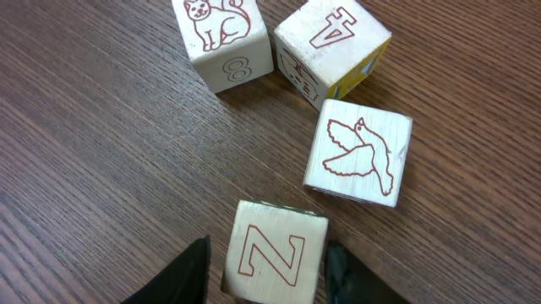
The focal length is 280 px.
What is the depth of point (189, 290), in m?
0.073
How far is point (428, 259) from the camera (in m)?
0.108
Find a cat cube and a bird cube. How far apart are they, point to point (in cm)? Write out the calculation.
Cat cube: at (221, 41), depth ≈ 9.9 cm
Bird cube: at (357, 152), depth ≈ 8.8 cm
Gap across the image ≈ 6.1 cm
Depth gap = 9.9 - 8.8 = 1.1 cm
Straight-line distance = √(gap across the image² + depth gap²) = √(6.1² + 1.1²) = 6.2 cm
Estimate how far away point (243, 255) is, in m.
0.087
